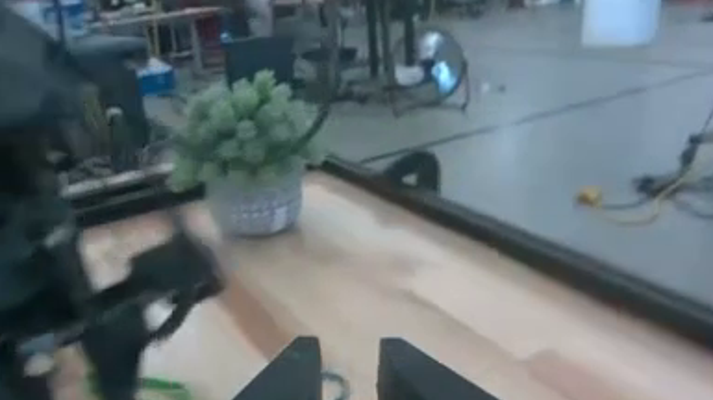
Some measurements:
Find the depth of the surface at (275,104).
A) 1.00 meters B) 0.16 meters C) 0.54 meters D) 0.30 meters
C
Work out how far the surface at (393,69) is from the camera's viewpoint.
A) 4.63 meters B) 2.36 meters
A
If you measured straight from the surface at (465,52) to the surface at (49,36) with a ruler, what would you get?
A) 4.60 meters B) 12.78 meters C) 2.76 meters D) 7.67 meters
A
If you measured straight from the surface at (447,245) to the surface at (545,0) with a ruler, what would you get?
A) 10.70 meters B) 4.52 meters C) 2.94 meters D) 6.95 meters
B
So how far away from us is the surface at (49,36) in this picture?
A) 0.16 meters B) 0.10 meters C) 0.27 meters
C
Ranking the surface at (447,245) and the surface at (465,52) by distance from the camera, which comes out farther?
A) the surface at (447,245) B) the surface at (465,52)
B
